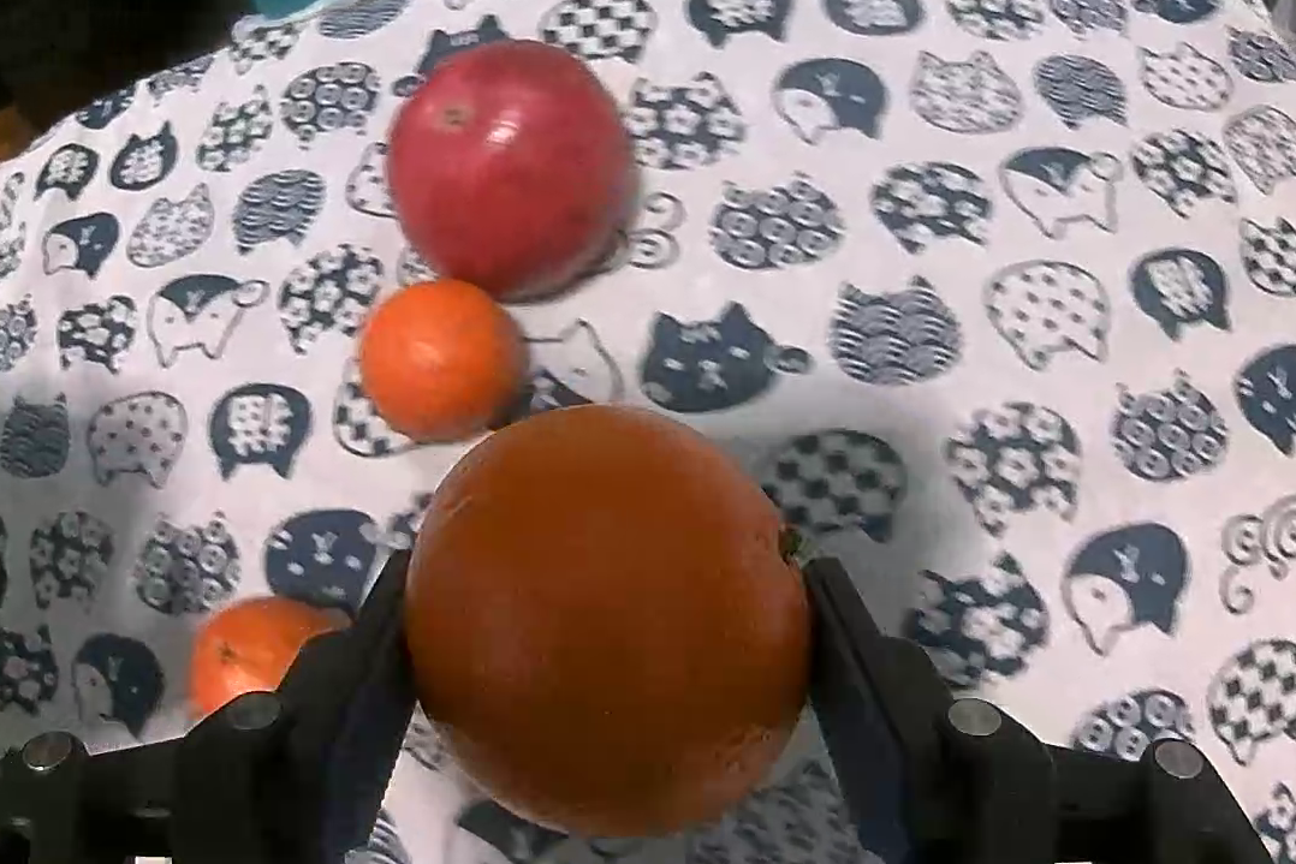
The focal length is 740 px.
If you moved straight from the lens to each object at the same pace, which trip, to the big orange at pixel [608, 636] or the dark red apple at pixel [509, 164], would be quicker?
the big orange
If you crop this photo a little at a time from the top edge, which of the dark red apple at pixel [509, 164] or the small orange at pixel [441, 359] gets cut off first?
the dark red apple
